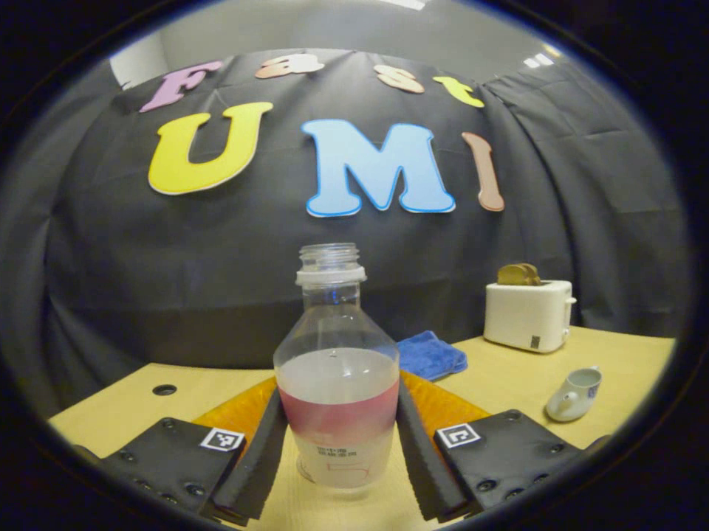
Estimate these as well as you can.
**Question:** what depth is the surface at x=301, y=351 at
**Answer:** The z-distance from the camera to the surface at x=301, y=351 is 95 mm.

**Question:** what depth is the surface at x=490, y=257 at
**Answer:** The z-distance from the camera to the surface at x=490, y=257 is 551 mm.

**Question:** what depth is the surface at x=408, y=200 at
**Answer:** The z-distance from the camera to the surface at x=408, y=200 is 501 mm.

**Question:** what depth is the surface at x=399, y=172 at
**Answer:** The z-distance from the camera to the surface at x=399, y=172 is 505 mm.

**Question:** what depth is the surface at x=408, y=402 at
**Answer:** The z-distance from the camera to the surface at x=408, y=402 is 96 mm.

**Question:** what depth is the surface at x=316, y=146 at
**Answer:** The z-distance from the camera to the surface at x=316, y=146 is 479 mm.

